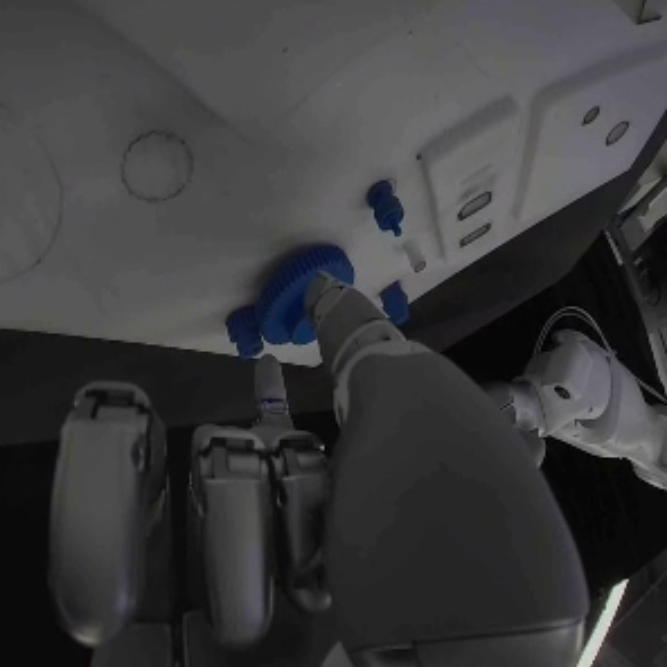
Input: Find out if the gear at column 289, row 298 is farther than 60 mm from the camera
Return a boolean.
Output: true
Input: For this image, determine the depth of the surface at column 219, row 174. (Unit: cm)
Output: 9.9 cm
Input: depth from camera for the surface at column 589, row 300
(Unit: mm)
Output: 1108 mm
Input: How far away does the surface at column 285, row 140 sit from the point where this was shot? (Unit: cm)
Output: 9.9 cm
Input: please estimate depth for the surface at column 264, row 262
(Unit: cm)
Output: 15.1 cm
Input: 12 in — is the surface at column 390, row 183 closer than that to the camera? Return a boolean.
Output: true
